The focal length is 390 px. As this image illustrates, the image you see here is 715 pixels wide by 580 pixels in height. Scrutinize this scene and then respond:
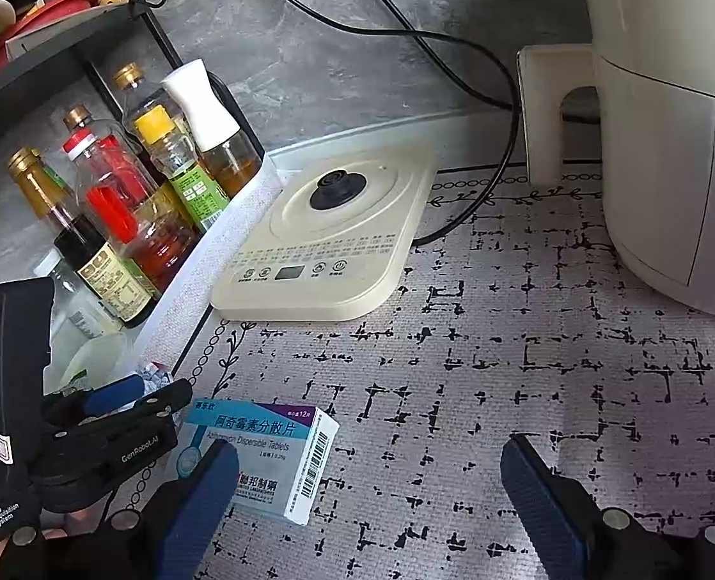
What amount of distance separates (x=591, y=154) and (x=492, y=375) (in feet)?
0.83

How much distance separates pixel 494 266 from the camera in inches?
10.32

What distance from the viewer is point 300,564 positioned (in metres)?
0.17

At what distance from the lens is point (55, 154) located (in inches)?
15.43

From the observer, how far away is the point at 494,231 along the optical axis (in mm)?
290

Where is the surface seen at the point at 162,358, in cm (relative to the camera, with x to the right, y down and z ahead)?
(-18.0, 5.9, 32.6)

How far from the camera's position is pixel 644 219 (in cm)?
17.0

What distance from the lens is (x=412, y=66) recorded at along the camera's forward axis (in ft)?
1.11

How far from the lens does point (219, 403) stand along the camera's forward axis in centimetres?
23.7

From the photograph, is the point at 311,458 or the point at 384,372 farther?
the point at 384,372

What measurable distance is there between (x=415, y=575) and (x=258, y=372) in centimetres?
18.1

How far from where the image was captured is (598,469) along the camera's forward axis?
0.14m

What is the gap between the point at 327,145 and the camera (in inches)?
16.92

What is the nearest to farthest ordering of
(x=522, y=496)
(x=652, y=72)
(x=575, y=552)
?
1. (x=575, y=552)
2. (x=522, y=496)
3. (x=652, y=72)

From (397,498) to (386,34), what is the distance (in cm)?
34.9

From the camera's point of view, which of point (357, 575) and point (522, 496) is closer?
point (522, 496)

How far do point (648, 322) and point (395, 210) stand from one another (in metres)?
0.20

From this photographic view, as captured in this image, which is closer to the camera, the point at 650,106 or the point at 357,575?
the point at 650,106

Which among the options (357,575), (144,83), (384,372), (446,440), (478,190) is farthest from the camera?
(144,83)

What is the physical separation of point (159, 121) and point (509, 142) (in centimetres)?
32.6

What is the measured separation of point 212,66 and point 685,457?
1.804ft

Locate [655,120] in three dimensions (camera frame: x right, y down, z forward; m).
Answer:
(0.133, -0.083, 0.129)

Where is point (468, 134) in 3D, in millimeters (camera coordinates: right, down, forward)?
(107, -156, 358)
